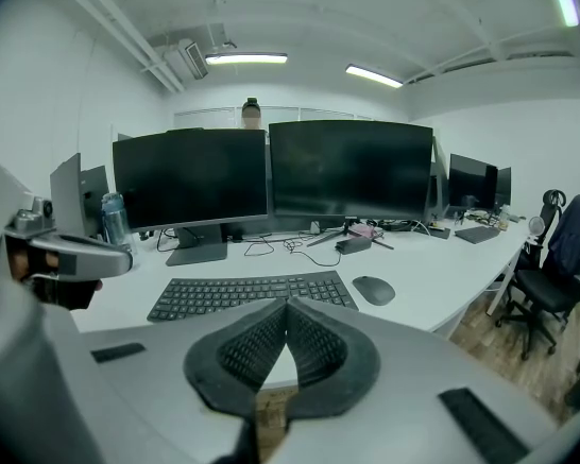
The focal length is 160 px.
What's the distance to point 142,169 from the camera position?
roughly 386 mm
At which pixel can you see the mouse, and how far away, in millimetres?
375,290, 318 mm
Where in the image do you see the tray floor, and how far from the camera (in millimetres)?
not in frame
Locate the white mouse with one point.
not found
